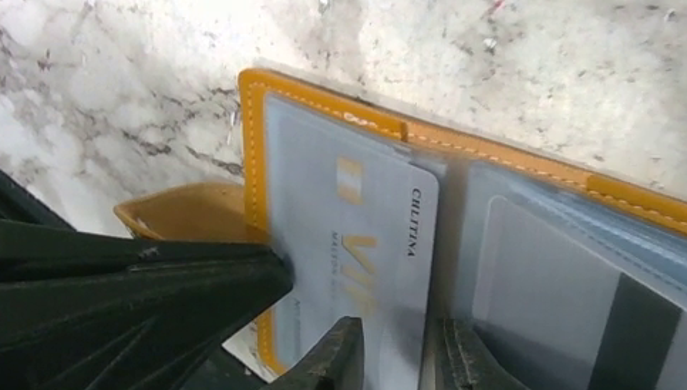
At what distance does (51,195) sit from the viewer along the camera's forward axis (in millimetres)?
310

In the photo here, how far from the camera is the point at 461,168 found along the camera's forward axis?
136mm

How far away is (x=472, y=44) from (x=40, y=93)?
217 millimetres

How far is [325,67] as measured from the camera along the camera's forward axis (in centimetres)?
16.3

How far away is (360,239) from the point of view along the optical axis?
16.1 centimetres

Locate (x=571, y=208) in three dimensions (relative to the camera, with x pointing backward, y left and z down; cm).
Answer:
(-11.7, -4.5, 0.3)

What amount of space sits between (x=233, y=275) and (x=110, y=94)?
0.349 ft

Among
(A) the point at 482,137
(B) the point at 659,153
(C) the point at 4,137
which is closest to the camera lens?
(B) the point at 659,153

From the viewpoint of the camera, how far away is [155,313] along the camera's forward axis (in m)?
0.17

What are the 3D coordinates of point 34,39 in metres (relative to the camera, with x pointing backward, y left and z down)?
(-0.272, 0.122, -0.061)

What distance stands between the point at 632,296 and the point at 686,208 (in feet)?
0.06

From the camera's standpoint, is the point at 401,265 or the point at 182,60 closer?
the point at 401,265

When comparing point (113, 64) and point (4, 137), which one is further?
point (4, 137)

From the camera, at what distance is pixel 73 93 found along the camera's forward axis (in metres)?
0.26

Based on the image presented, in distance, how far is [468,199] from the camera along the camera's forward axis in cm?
13.6

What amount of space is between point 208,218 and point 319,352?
0.10 meters

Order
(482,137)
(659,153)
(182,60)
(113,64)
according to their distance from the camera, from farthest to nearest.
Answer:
(113,64) > (182,60) > (482,137) > (659,153)

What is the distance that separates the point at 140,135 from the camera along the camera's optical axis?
237mm

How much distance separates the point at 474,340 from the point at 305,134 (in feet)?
0.24

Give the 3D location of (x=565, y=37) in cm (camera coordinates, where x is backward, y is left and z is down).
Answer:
(-11.6, -4.2, -3.0)

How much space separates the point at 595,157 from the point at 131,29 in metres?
0.16

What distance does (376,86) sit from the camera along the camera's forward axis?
0.15 metres

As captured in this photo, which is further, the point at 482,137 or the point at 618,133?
the point at 482,137
